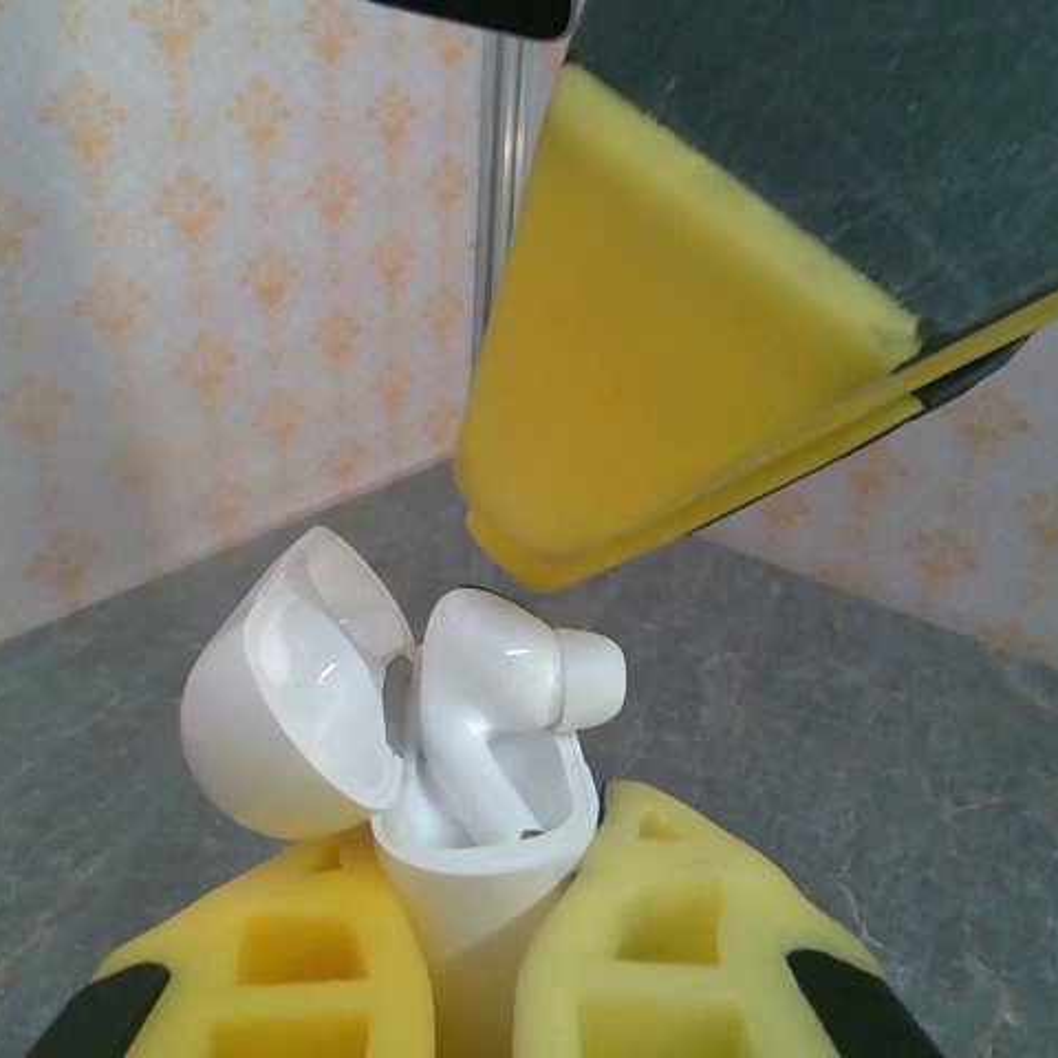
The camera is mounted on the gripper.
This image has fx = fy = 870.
1. After rotating the picture a whole turn, is the lid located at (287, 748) on the left or right of the earbud located at (503, 673)?
Left
2. Suppose the earbud located at (503, 673) and the lid trade spots. Would the earbud located at (503, 673) then be the one farther left in the image?
Yes
